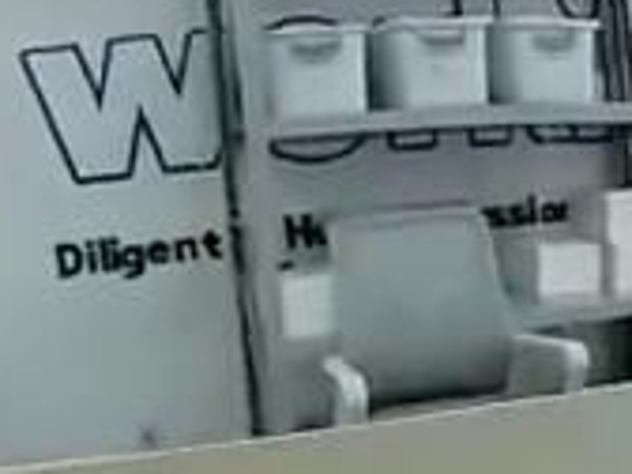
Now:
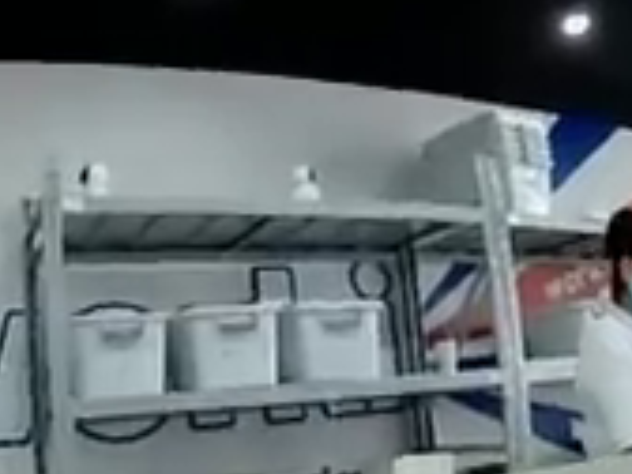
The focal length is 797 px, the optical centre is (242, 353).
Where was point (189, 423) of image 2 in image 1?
[389, 143]
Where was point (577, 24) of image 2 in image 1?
out of view
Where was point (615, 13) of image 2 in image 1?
out of view
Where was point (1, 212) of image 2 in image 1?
out of view
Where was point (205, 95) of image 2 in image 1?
out of view
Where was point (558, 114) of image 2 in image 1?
out of view
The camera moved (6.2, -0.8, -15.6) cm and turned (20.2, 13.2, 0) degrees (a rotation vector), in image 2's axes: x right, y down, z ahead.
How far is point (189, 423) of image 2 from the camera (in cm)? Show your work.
Same point in image 1: (389, 143)
Lens distortion: too large to triangulate
Estimated depth ≈ 279.0 cm
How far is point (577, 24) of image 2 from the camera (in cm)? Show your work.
Same point in image 1: out of view, so can't triangulate
Estimated depth ≈ 323.7 cm
